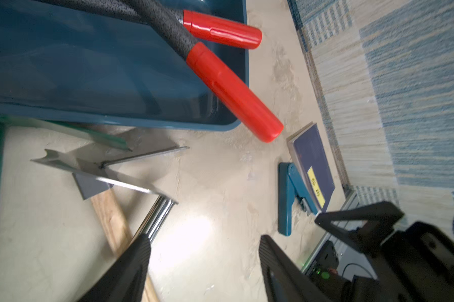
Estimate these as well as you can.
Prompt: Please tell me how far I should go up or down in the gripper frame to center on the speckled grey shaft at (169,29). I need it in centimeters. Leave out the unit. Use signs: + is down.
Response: -10.9

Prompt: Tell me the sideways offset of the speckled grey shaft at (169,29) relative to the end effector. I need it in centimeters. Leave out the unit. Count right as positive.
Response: -3.6

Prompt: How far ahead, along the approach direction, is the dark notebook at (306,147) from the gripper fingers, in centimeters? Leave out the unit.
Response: 31.3

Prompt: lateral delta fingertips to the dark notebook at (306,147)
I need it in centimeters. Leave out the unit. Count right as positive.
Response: +24.8

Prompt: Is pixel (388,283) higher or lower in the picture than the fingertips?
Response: lower

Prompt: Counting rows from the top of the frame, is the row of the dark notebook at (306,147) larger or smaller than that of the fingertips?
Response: smaller

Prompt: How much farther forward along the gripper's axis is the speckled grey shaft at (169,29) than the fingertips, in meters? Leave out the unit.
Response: 0.135

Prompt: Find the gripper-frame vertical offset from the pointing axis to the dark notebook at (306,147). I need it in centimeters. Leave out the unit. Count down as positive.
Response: +10.3

